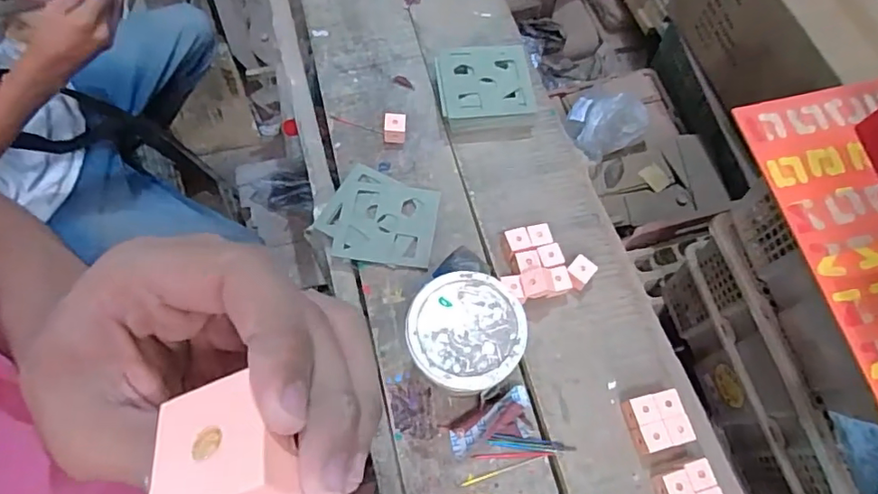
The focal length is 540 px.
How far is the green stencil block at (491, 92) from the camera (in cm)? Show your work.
Edges: (437, 92), (534, 92)
Real span ~ 15.3 cm
Span in the image = 534 - 437 = 97 px
Distance = focal length * real span / span in the image = 540 * 15.3 / 97 = 85.2 cm
